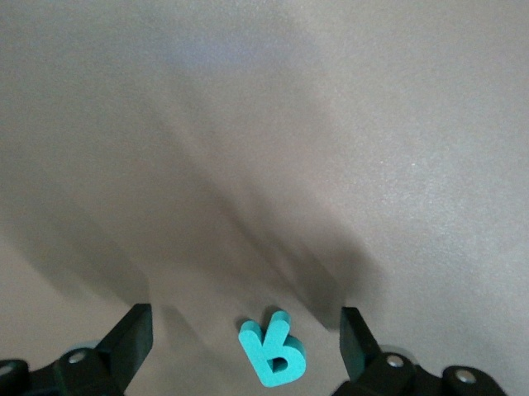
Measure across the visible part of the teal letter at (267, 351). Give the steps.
Actual size ≈ 2.4 cm
Opposite edges: (250, 360), (296, 339)
Size in the image = √((296 - 250)² + (360 - 339)²) = 51 px
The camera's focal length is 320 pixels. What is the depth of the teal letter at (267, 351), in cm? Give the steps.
Depth = focal length · actual size / size in the image = 320 · 2.4 / 51 = 15.1 cm
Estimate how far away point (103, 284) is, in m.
0.16
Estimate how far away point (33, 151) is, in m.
0.14
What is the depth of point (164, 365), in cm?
16.7
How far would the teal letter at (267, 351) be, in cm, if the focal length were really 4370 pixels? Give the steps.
Depth = focal length · actual size / size in the image = 4370 · 2.4 / 51 = 205.6 cm
